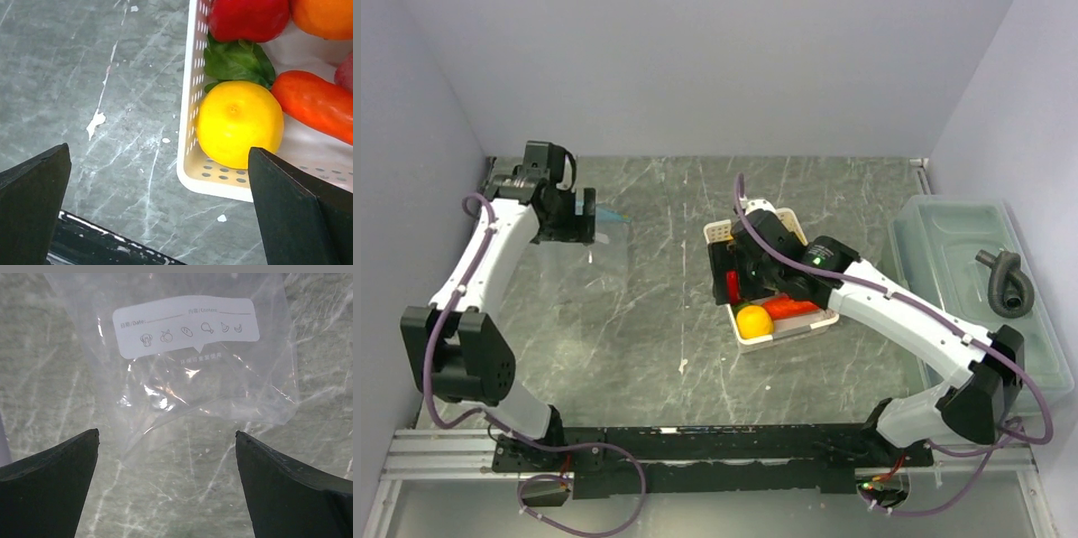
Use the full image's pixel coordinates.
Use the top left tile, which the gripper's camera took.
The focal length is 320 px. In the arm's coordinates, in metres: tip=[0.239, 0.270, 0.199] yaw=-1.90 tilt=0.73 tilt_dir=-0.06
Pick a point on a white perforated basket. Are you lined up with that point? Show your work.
White perforated basket: pixel (188, 92)
Going straight down, the gripper lands at: (200, 109)
Error right in the image ≈ -0.005 m
Error up in the image ≈ 0.016 m
Image right, in the arm's axes = (cos(yaw), sin(yaw)) = (cos(-1.90), sin(-1.90)) = (-0.323, -0.946)
Image up, in the arm's axes = (-sin(yaw), cos(yaw)) = (0.946, -0.323)
Move = error right * image right + error up * image up = -0.005 * (-0.323, -0.946) + 0.016 * (0.946, -0.323) = (0.017, 0.000) m
Goal = tip + move = (0.239, 0.270) + (0.017, 0.000) = (0.256, 0.270) m
Length of the move = sqrt(0.017^2 + 0.000^2) = 0.017 m
Lined up (within 0.02 m)? 0.017 < 0.02, so yes
